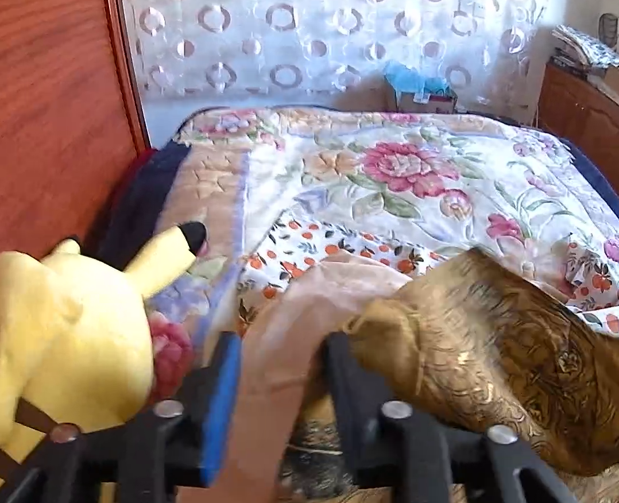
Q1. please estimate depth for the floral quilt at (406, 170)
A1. ~0.846 m

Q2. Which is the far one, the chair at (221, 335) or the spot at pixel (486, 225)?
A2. The camera can't see the chair from here.

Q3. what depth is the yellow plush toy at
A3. ~0.251 m

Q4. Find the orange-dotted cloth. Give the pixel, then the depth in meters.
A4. (339, 244), 0.637 m

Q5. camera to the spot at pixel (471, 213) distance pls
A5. ~0.729 m

